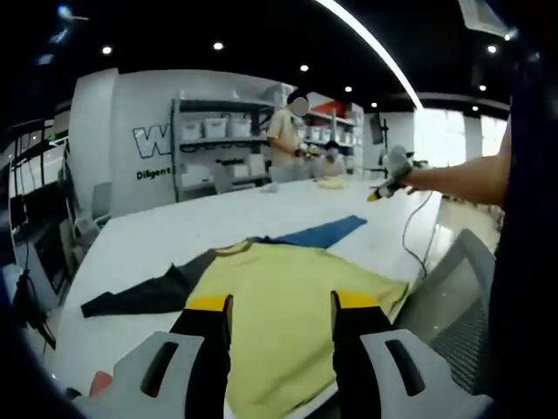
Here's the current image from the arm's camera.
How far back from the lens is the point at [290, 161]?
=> 175.7 cm.
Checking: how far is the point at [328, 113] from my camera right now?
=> 430.5 cm.
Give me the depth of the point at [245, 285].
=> 34.1 cm.
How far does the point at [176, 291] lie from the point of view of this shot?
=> 30.3 cm.
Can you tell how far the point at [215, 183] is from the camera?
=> 182.3 cm.
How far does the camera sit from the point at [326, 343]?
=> 20.7 cm.
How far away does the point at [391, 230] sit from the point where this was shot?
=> 56.5 cm.
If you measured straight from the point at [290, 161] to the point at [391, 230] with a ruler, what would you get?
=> 133.8 cm.
